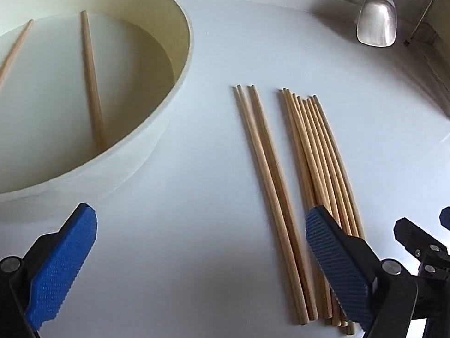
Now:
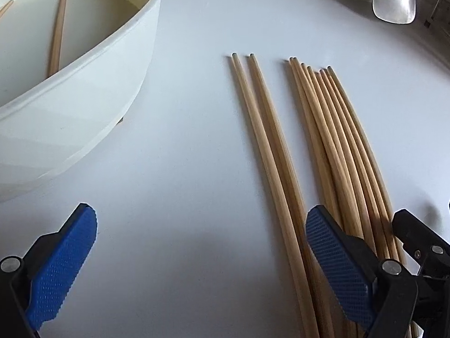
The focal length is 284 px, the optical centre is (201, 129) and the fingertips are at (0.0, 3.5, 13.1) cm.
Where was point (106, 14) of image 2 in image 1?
[129, 42]
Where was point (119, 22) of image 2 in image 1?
[146, 53]
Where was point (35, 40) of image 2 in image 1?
[67, 64]
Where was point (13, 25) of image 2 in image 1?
[40, 46]
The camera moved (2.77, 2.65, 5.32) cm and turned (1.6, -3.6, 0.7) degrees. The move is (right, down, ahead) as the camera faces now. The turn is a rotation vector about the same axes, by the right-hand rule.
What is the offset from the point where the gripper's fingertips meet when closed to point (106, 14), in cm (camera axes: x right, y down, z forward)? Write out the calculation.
In image 1: (129, 42)
Lens distortion: too large to triangulate
Depth by eye ≈ 23.6 cm
Right of the camera ≈ -8.8 cm
Down from the camera ≈ -10.6 cm
From the fingertips = (right, down, depth) - fingertips = (-8.8, -10.6, 23.6) - (0.0, 3.5, 13.1) = (-8.8, -14.1, 10.5) cm
If I closed now, would that point be between the fingertips? no
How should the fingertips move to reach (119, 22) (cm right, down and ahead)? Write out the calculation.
In image 1: (146, 53)
Lens distortion: too large to triangulate
Depth by eye ≈ 22.7 cm
Right of the camera ≈ -7.1 cm
Down from the camera ≈ -9.2 cm
From the fingertips = (right, down, depth) - fingertips = (-7.1, -9.2, 22.7) - (0.0, 3.5, 13.1) = (-7.1, -12.7, 9.6) cm
If I closed now, would that point be between the fingertips? no
